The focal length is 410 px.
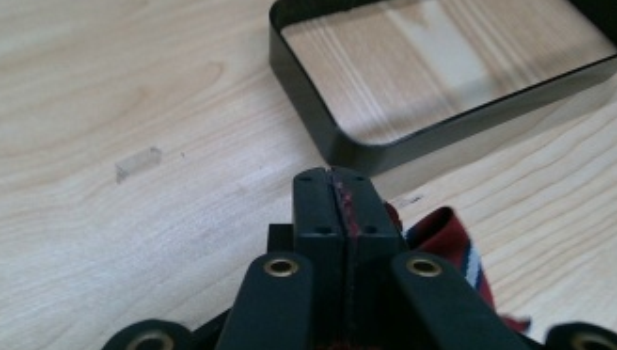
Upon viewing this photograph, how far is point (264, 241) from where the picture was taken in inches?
6.93

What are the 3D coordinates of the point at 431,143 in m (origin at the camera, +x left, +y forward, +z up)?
(-0.058, 0.197, 0.015)

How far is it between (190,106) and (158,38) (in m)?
0.050

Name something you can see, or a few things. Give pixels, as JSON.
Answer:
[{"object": "dark red striped tie", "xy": [442, 236]}]

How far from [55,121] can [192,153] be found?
0.222 feet

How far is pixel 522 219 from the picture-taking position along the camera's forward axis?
0.653ft

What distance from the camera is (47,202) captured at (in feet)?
0.558

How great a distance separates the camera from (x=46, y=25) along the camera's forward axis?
0.214m

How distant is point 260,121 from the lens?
0.205 metres

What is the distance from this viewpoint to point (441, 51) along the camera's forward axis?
0.762ft

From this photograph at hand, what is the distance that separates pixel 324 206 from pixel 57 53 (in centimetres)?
19.0

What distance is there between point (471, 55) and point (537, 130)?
0.054 meters

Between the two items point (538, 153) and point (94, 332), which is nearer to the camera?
point (94, 332)

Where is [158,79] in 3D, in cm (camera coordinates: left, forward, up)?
(7.8, 20.8, 4.9)

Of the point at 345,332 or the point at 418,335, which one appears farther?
the point at 345,332

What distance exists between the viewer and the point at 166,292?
0.160 meters

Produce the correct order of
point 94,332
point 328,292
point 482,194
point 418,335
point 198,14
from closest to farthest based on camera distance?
1. point 418,335
2. point 328,292
3. point 94,332
4. point 482,194
5. point 198,14

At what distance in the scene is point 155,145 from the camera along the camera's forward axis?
0.190 metres
